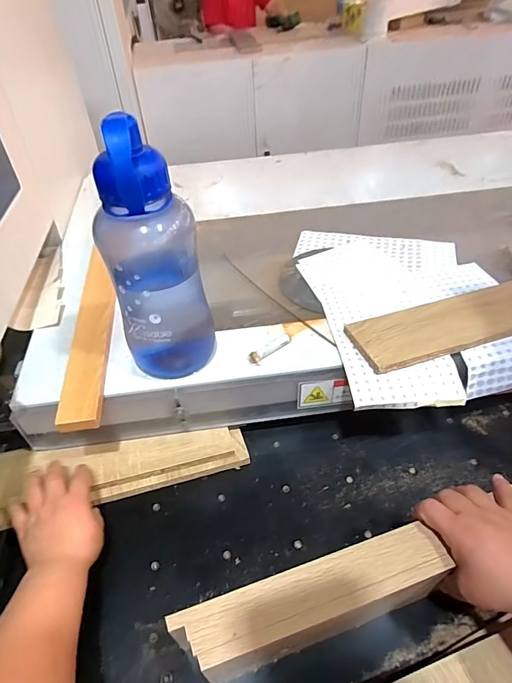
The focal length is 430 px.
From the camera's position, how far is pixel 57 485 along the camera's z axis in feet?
1.504

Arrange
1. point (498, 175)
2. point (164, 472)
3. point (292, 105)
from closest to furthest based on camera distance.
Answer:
point (164, 472), point (498, 175), point (292, 105)

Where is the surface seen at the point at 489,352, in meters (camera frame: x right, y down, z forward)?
(0.293, 0.020, 0.549)

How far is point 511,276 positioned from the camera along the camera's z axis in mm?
657

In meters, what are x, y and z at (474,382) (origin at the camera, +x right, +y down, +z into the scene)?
(0.276, 0.056, 0.545)

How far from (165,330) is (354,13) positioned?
7.663 feet

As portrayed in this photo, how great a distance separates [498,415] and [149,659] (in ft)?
1.780

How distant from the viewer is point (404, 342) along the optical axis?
54.9 cm

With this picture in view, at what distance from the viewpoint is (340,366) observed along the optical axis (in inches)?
21.08

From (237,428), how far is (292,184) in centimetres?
56.2

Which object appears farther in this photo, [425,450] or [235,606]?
[425,450]

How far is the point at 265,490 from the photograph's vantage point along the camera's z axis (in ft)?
1.708

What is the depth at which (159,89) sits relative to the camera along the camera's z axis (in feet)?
6.477

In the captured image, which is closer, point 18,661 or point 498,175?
point 18,661

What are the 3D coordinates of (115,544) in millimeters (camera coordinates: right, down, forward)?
(-167, 241, 471)

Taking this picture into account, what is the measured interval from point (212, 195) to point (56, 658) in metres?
0.825

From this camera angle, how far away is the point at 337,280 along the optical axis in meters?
0.677

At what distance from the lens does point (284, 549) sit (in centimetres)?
45.9

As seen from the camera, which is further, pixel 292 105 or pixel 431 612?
pixel 292 105

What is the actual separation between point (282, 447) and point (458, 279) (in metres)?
0.367

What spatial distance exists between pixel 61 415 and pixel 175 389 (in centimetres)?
13.3

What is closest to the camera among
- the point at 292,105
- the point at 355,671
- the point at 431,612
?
the point at 355,671

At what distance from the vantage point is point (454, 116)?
2174 millimetres
